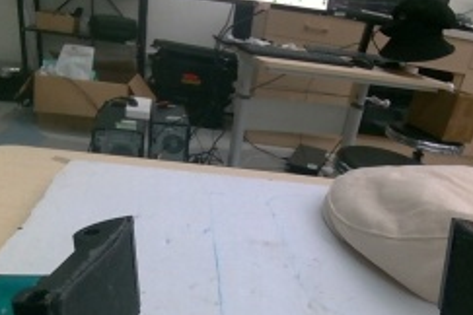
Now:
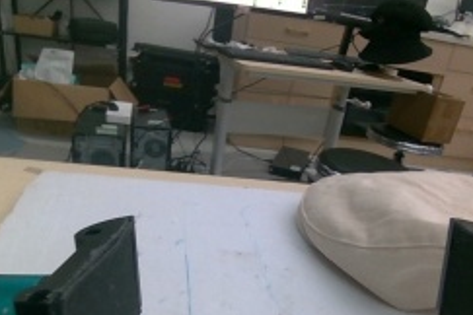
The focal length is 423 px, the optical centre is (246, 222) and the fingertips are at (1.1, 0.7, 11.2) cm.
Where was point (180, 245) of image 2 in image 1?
[208, 234]
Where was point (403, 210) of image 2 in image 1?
[436, 202]
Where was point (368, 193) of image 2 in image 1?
[398, 185]
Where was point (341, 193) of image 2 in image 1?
[369, 185]
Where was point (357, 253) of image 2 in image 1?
[387, 244]
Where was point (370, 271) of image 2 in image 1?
[400, 262]
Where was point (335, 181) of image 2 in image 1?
[363, 174]
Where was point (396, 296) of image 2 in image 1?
[426, 288]
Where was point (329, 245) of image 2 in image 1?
[358, 237]
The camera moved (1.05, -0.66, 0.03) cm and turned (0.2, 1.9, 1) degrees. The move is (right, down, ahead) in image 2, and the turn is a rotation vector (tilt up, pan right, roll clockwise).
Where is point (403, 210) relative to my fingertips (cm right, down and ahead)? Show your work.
Match in image 1: (436, 202)
Lens distortion: small
Corrected for the turn = (436, 202) rotated by (-0.2, -1.9, -1) degrees = (419, 201)
Disparity in x = 419 − 403 = 16 px
Pixels from centre = 419 − 246 = 173 px
Depth = (focal length × move right − pixels from centre × move ahead) / disparity = (423 × 1.05 − 173 × 0.03) / 16 = (444.15 − 5.19) / 16 = 438.96 / 16 = 27.4 cm
Right of the camera = (x − centre x) × depth / focal length = (403 − 246) × 27.4 / 423 = 10.2 cm
Down from the camera = (y − centre y) × depth / focal length = (210 − 222) × 27.4 / 423 = -0.8 cm
Offset = (right, down, depth) − fingertips = (10.2, -0.8, 27.4) − (1.1, 0.7, 11.2) = (9.1, -1.5, 16.2) cm
Between the fingers? no
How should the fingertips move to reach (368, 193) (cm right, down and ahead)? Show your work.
Match in image 1: (398, 185)
Lens distortion: small
Corrected for the turn = (398, 185) rotated by (-0.2, -1.9, -1) degrees = (382, 184)
Disparity in x = 382 − 368 = 14 px
Pixels from centre = 382 − 246 = 136 px
Depth = (focal length × move right − pixels from centre × move ahead) / disparity = (423 × 1.05 − 136 × 0.03) / 14 = (444.15 − 4.08) / 14 = 440.07 / 14 = 31.4 cm
Right of the camera = (x − centre x) × depth / focal length = (368 − 246) × 31.4 / 423 = 9.1 cm
Down from the camera = (y − centre y) × depth / focal length = (193 − 222) × 31.4 / 423 = -2.2 cm
Offset = (right, down, depth) − fingertips = (9.1, -2.2, 31.4) − (1.1, 0.7, 11.2) = (8.0, -2.9, 20.2) cm
Between the fingers? no
